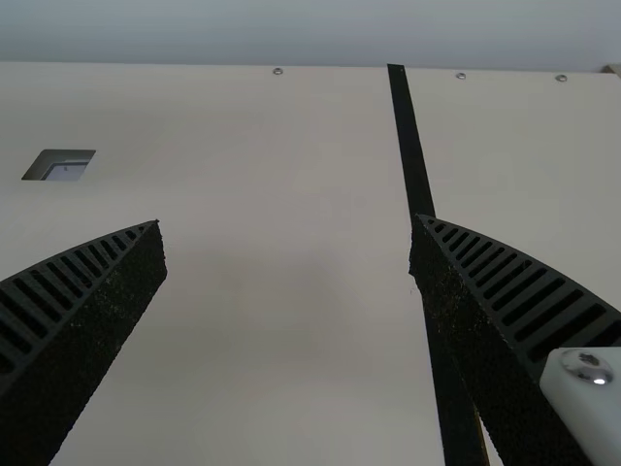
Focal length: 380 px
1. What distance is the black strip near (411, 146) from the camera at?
440 millimetres.
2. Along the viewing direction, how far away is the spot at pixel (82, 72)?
542 millimetres.
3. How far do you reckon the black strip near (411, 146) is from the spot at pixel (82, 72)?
475 millimetres.
